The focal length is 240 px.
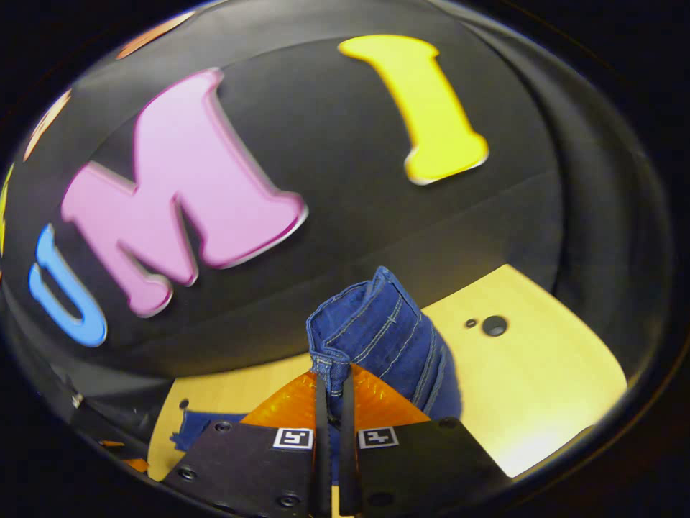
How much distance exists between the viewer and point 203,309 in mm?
374

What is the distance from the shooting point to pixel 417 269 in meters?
0.42

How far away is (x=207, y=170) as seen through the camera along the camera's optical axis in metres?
0.25

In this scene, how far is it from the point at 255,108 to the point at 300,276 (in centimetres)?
30.4

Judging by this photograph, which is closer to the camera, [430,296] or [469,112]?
[469,112]

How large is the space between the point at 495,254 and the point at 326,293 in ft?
1.29

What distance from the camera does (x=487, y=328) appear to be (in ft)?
1.14

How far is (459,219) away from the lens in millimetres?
386

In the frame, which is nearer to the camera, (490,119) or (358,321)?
(358,321)

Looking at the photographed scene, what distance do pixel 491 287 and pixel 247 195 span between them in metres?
0.51

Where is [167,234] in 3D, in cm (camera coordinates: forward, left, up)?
(27.8, 27.4, 4.5)

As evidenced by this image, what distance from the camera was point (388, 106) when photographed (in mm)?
261

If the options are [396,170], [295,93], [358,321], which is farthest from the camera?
[396,170]

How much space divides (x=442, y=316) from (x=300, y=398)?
0.41 metres

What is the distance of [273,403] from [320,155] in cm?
30.7

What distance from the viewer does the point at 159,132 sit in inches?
7.57

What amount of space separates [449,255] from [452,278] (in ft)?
0.22

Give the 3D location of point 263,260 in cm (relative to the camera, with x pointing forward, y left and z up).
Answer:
(34.4, 12.8, -0.3)

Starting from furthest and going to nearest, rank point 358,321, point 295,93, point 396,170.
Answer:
point 396,170 → point 295,93 → point 358,321

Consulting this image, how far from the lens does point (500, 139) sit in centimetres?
30.8

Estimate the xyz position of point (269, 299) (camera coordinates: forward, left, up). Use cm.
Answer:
(39.1, 13.4, -8.3)

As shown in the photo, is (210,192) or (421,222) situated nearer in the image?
(210,192)

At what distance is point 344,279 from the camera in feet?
1.29
